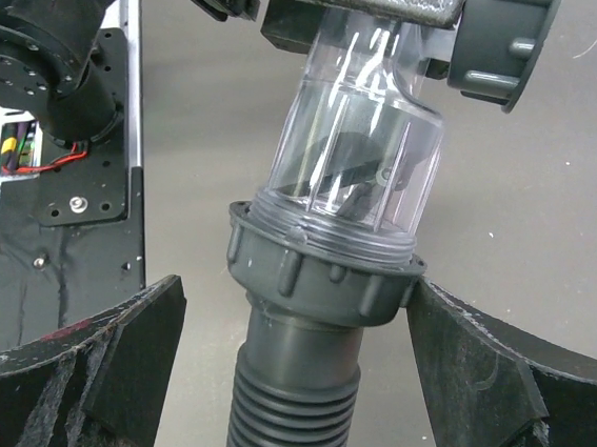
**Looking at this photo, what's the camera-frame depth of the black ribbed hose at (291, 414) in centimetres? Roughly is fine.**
12 cm.

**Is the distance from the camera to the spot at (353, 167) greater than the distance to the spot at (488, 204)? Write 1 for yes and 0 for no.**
0

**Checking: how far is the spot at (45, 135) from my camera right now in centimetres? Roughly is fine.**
36 cm.

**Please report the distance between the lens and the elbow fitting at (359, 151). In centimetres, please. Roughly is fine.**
11 cm.

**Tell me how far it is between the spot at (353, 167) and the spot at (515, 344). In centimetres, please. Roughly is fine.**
6 cm.

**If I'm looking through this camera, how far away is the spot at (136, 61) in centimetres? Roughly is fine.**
40 cm.

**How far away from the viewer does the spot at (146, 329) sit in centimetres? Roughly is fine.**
11 cm.

